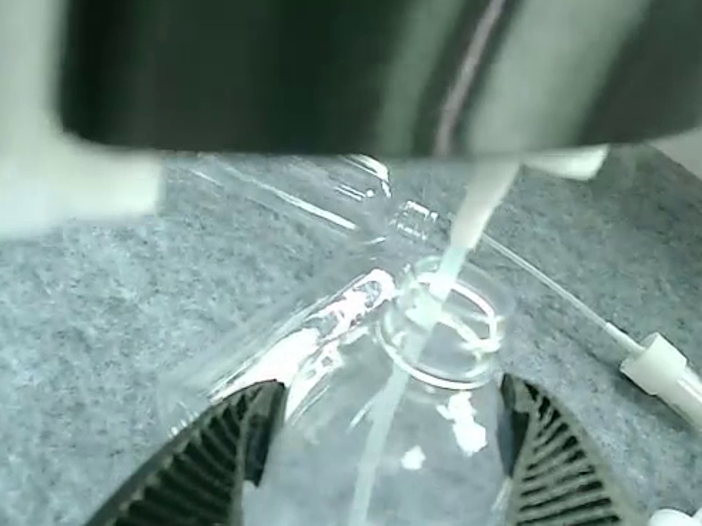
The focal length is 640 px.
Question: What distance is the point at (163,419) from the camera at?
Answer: Approximately 21.0 cm.

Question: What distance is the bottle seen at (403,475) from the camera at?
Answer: Approximately 20.5 cm.

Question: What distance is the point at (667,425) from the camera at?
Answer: Approximately 27.1 cm.

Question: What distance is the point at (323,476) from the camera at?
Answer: Approximately 20.1 cm.

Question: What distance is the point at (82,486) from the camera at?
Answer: Approximately 18.9 cm.

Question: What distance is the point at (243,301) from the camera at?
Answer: Approximately 25.1 cm.

